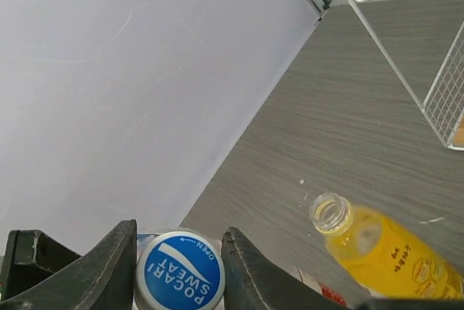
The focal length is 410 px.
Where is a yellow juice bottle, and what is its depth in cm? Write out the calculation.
Position in the image: (382, 255)
Endpoints: (365, 286), (407, 231)
Size in the image = sqrt((407 - 365)^2 + (286 - 231)^2) = 69 px
Actual size ≈ 5.5 cm
Depth = focal length * actual size / size in the image = 410 * 5.5 / 69 = 32.7 cm
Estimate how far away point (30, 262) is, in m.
0.221
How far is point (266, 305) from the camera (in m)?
0.076
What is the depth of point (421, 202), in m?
0.470
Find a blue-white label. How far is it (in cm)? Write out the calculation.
Position in the image: (183, 268)
Endpoints: (163, 240), (201, 306)
Size in the image = sqrt((201 - 163)^2 + (306 - 240)^2) = 76 px
Actual size ≈ 2.4 cm
Depth = focal length * actual size / size in the image = 410 * 2.4 / 76 = 12.9 cm
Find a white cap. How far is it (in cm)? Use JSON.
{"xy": [179, 291], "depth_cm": 12.6}
